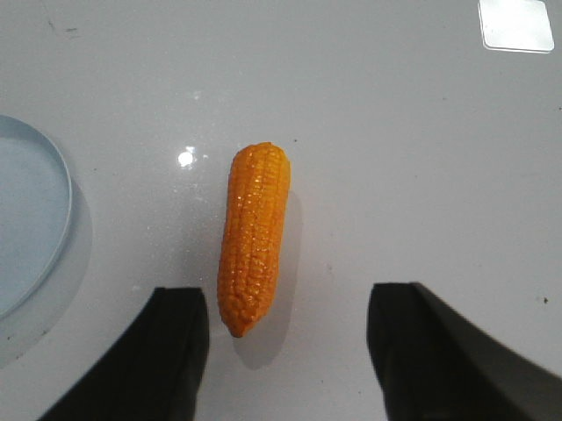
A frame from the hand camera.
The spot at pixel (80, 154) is 0 millimetres above the table.
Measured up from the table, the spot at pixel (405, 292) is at 200 millimetres.
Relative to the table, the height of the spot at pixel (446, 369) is 216 millimetres.
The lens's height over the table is 306 millimetres.
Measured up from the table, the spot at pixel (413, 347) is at 211 millimetres.
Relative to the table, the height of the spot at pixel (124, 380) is 220 millimetres.
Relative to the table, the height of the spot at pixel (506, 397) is 231 millimetres.
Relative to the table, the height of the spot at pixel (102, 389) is 222 millimetres.
